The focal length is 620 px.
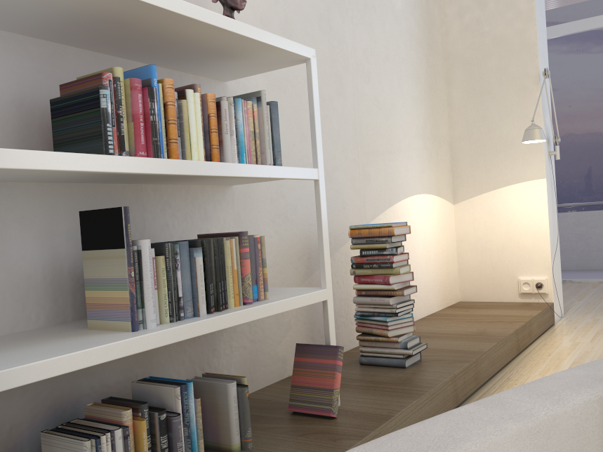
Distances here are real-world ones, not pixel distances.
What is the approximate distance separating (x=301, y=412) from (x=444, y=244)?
2762mm

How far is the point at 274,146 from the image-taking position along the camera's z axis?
2261 millimetres

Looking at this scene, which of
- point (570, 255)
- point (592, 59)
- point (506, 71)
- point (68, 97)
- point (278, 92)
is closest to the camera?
point (68, 97)

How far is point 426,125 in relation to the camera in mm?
4629

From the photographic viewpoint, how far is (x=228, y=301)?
2.01 m

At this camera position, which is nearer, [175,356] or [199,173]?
[199,173]

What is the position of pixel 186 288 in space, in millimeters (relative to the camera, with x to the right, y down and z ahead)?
(-342, 185, 1838)

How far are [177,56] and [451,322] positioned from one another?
2.68 metres

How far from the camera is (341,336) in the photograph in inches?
134

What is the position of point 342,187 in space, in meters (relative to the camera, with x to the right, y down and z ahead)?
(0.23, -0.22, 3.50)

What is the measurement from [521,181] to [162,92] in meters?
3.60

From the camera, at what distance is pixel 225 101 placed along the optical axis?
2.01 meters

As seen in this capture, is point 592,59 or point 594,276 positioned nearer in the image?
point 594,276

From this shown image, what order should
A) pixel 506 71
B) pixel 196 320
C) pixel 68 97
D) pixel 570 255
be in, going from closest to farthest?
1. pixel 68 97
2. pixel 196 320
3. pixel 506 71
4. pixel 570 255

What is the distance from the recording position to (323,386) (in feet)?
7.61

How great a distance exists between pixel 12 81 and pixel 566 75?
11.4m

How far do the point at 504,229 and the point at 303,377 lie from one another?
296 cm

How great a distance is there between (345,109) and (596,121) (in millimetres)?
9557

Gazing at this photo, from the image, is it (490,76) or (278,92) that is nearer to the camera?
(278,92)

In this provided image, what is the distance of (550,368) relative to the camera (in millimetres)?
3428

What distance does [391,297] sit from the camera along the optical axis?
9.85 feet

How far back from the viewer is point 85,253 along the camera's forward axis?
68.9 inches

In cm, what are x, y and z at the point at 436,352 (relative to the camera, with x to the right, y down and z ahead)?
(71, 66, 326)
